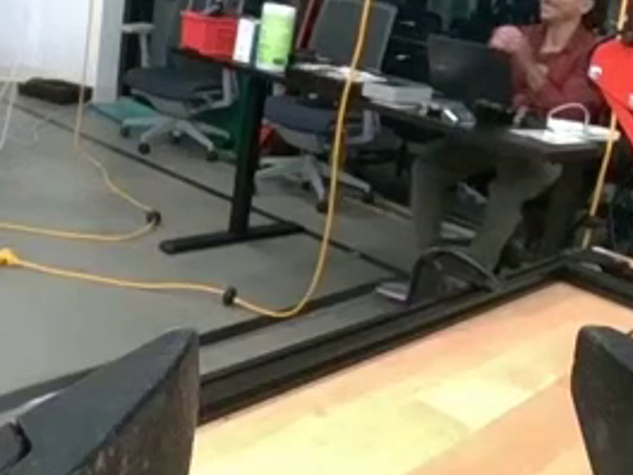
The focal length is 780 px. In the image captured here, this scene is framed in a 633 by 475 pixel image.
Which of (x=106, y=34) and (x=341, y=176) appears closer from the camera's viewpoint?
(x=341, y=176)

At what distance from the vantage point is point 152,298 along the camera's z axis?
247.4cm

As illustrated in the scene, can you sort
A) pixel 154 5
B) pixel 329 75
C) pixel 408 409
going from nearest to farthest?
pixel 408 409 → pixel 329 75 → pixel 154 5

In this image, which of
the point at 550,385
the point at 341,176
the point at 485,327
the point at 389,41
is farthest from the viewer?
the point at 341,176

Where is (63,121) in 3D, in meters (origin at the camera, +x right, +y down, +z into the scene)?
(-1.439, -0.661, 4.410)

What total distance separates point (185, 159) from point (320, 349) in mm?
3702

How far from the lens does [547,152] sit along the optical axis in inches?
78.61

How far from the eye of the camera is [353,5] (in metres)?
3.405

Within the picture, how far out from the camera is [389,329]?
58.3cm

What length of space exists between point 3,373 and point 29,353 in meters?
0.118

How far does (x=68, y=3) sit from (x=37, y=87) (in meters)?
0.518

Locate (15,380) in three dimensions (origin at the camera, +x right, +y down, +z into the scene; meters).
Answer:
(-0.734, 0.348, 1.891)

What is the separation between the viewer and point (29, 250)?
2.649 m

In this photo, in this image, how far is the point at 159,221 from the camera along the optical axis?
124.72 inches

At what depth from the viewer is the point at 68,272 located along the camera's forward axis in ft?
8.326

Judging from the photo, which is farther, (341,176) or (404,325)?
(341,176)

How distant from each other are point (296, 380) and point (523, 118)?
200.6 centimetres

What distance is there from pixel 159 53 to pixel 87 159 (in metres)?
0.847

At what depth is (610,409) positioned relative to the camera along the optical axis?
0.095 m

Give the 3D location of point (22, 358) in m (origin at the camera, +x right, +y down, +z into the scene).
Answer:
(-0.751, 0.309, 1.984)

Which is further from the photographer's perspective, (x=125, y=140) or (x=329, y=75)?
(x=125, y=140)

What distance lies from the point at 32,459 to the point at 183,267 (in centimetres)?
273.3

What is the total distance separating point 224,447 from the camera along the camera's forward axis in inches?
16.94
